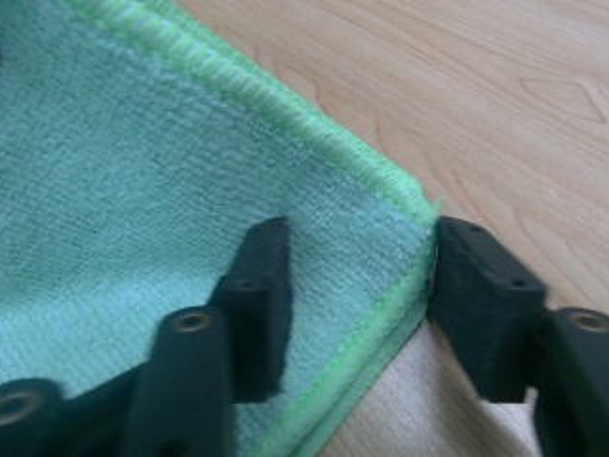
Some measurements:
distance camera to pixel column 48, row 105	79 millimetres.
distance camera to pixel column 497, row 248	77 millimetres.
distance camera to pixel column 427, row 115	142 millimetres.
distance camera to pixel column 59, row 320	98 millimetres.
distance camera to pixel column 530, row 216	117 millimetres.
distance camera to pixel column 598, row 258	108 millimetres.
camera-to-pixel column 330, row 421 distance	82 millimetres.
